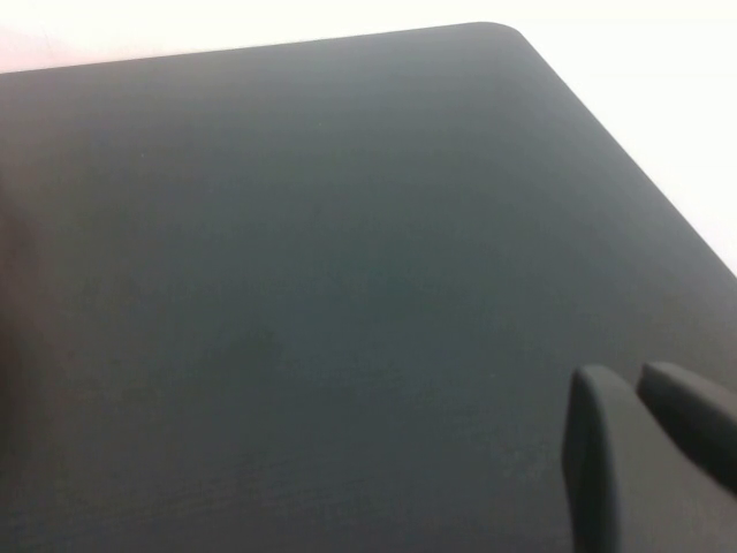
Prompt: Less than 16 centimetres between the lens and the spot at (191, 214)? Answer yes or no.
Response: No

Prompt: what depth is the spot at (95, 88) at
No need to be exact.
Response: The range from the camera to the spot at (95, 88) is 51 centimetres.

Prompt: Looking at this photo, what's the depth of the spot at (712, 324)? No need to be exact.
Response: Looking through the camera, the spot at (712, 324) is about 35 centimetres away.

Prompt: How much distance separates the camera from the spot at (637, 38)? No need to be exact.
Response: The camera is separated from the spot at (637, 38) by 50 centimetres.

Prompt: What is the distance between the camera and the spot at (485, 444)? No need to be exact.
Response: The camera is separated from the spot at (485, 444) by 29 centimetres.

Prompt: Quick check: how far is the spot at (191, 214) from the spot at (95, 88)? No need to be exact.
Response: The direct distance between the spot at (191, 214) and the spot at (95, 88) works out to 18 centimetres.

